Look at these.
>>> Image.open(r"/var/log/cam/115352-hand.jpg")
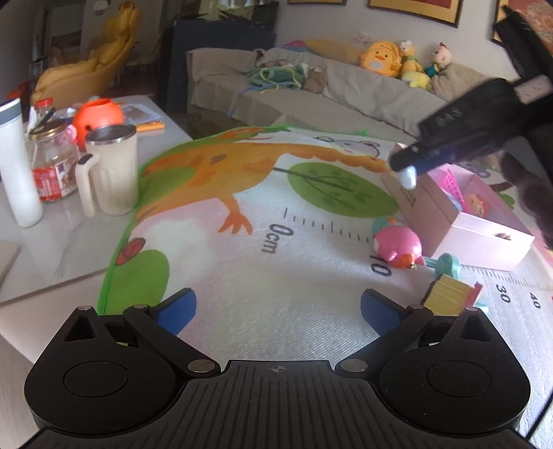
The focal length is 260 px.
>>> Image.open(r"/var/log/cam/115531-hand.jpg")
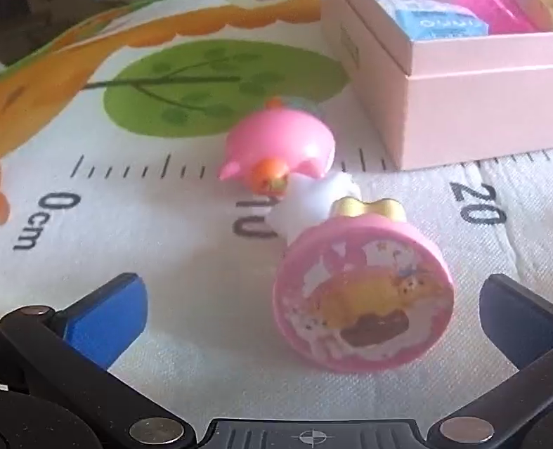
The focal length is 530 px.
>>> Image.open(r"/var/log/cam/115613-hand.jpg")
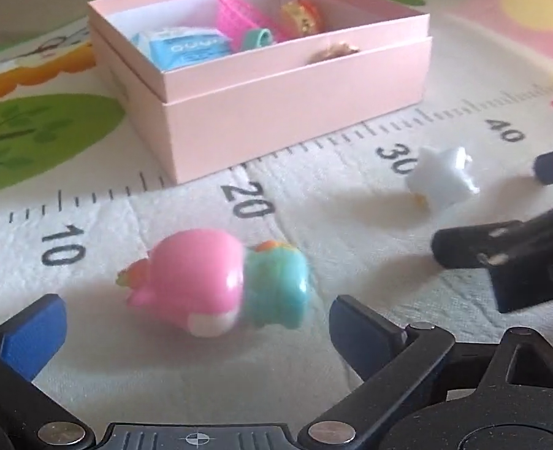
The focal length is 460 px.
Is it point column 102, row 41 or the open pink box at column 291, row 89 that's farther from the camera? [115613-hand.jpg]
Point column 102, row 41
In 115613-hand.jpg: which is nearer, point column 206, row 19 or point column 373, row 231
Point column 373, row 231
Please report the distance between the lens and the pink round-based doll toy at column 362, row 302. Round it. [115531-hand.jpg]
Approximately 16 centimetres
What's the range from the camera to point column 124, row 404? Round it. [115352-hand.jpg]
Approximately 4 centimetres
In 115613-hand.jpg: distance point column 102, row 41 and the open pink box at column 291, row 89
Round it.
Approximately 16 centimetres
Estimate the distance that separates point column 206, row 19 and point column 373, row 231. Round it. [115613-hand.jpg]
Approximately 27 centimetres
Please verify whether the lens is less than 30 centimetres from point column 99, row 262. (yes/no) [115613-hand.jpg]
Yes
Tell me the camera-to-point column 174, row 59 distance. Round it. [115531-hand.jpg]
Approximately 37 centimetres
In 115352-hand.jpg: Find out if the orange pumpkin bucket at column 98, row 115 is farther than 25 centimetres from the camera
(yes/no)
Yes
